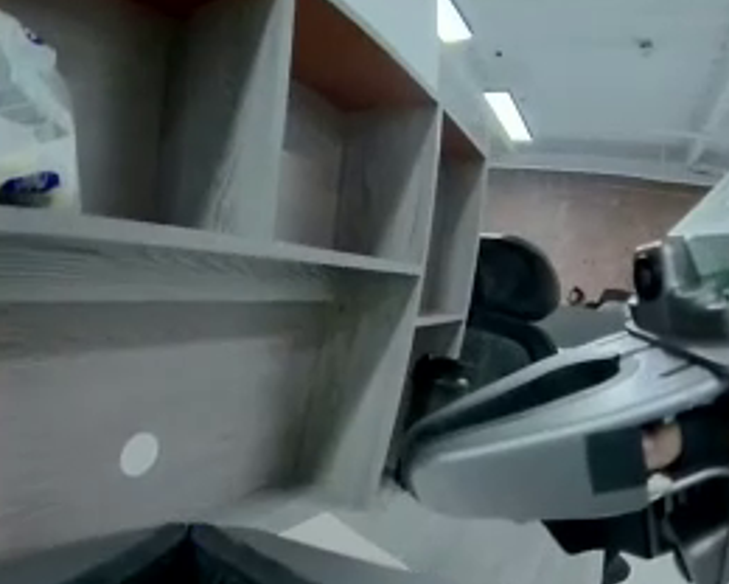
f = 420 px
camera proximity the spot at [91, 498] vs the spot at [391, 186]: The spot at [91, 498]
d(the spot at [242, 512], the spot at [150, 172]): 43.1 cm
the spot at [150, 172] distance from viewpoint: 33.3 cm
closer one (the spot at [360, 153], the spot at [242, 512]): The spot at [242, 512]
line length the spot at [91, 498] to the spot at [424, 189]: 52.2 cm
